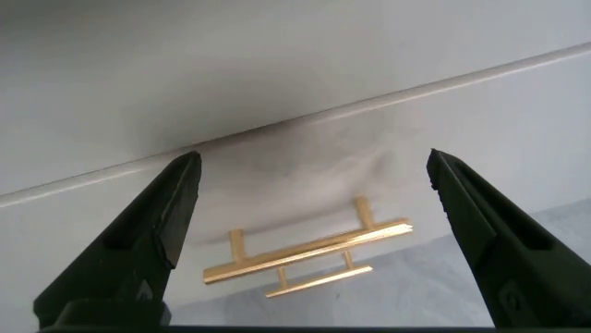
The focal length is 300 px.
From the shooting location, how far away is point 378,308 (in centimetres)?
58.7

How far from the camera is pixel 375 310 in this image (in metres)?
0.59

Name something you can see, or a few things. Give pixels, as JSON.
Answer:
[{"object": "gold handle", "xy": [309, 250]}]

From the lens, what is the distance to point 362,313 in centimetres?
59.3
